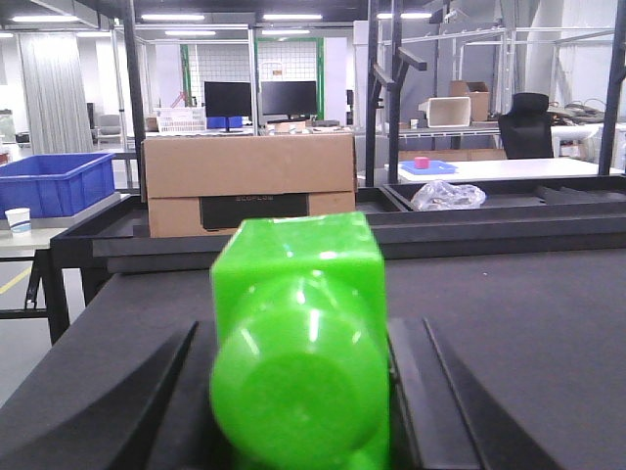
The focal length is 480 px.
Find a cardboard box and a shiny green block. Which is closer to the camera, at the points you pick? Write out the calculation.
Cardboard box: at (250, 181), depth ≈ 104.3 cm
Shiny green block: at (298, 294), depth ≈ 8.4 cm
Comparison: 8.4 < 104.3
Closer: shiny green block
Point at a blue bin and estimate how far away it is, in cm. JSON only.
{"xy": [60, 181], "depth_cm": 151.3}
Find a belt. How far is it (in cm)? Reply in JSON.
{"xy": [547, 323], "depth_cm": 78.5}
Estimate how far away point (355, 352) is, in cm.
7.8
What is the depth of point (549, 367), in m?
0.663
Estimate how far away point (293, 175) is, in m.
1.049
